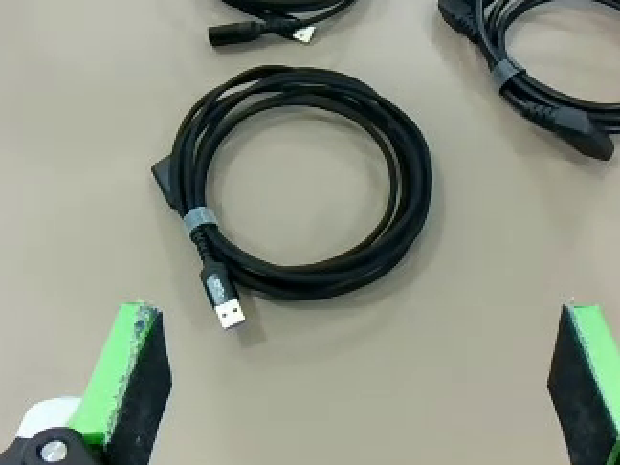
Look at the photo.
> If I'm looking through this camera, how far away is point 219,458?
32.7 centimeters
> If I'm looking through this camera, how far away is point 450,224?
39.0 centimeters
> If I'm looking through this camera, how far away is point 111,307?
36.5 centimeters
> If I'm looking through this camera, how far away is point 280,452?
32.9 centimeters
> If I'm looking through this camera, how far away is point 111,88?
43.8 centimeters
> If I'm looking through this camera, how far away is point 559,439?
33.0 centimeters
